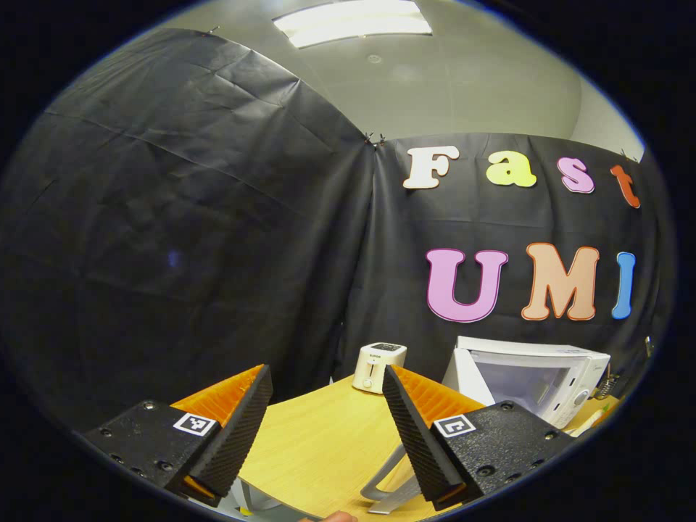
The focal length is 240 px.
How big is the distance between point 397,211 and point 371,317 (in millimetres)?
538

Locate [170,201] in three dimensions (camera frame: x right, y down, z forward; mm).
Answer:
(-409, -162, 409)

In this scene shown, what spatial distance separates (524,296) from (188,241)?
3.314 ft

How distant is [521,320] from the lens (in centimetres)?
59.6

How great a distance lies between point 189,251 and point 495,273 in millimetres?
926

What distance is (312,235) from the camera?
0.779m

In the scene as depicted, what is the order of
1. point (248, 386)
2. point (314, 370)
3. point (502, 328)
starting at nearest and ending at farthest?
point (248, 386), point (502, 328), point (314, 370)

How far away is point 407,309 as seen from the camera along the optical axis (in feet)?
2.790

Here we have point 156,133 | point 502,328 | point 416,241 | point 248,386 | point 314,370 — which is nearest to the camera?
point 248,386

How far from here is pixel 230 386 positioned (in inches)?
3.86

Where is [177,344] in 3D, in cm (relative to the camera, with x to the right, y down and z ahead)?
(-39.8, 22.4, 40.4)

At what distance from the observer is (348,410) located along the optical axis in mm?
462

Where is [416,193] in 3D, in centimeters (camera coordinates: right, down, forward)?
(31.8, -34.8, 99.3)

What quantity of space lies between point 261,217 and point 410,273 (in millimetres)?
594

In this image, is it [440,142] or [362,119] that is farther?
[362,119]

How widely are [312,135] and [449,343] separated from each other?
1029 mm

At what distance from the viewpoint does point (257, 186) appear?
1.987 ft

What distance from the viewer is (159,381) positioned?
342 mm

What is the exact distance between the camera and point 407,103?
1.123 metres

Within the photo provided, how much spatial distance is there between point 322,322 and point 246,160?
670 millimetres

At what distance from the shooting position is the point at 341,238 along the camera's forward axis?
2.995 feet

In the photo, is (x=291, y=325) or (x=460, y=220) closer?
(x=291, y=325)

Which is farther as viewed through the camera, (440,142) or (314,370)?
(440,142)
